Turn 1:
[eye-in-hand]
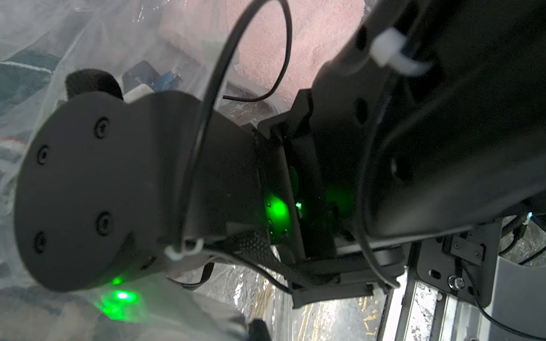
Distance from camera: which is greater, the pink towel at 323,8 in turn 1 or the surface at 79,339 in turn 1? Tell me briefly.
The pink towel at 323,8 in turn 1, by depth.
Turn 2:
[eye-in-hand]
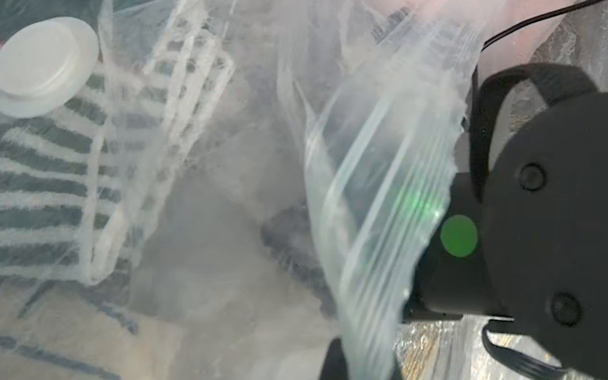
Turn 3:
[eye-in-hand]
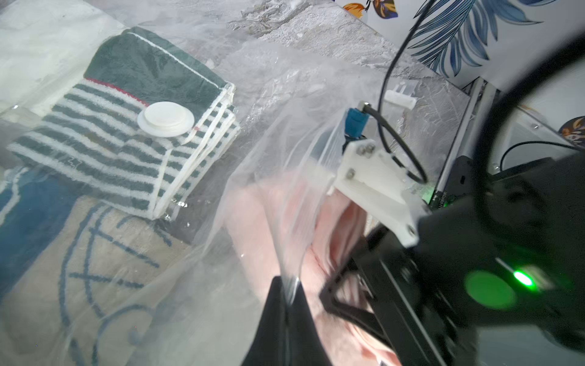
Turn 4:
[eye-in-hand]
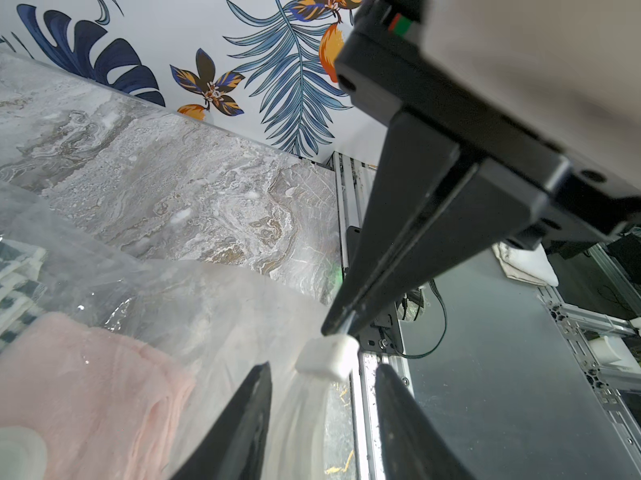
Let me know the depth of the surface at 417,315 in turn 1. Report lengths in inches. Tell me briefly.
I'd estimate 10.0 inches.
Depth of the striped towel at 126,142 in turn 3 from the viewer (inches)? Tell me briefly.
9.8 inches or so.
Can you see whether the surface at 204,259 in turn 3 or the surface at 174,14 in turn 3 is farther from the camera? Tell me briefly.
The surface at 174,14 in turn 3 is more distant.
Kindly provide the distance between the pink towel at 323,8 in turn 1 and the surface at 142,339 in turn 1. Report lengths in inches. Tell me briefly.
About 14.7 inches apart.
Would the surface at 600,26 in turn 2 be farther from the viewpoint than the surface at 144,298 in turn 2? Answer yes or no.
Yes.
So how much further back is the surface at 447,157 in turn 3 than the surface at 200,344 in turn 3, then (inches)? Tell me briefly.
I'd say 5.3 inches.
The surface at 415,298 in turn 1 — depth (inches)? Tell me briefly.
Close to 10.2 inches.
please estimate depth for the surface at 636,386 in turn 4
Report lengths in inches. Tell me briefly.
That's 21.8 inches.
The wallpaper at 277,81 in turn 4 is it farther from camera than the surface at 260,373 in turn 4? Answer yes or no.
Yes.
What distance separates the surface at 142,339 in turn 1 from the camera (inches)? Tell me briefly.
The surface at 142,339 in turn 1 sits about 8.4 inches away.
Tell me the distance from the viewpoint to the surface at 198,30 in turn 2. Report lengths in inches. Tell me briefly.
I'd say 12.8 inches.
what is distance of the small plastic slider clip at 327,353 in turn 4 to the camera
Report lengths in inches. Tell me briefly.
Close to 3.6 inches.
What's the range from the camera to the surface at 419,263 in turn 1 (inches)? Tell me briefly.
The surface at 419,263 in turn 1 sits about 10.2 inches away.
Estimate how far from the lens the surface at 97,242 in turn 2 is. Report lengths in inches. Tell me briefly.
About 11.5 inches from the camera.
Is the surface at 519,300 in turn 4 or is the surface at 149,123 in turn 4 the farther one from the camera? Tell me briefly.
Probably the surface at 519,300 in turn 4.
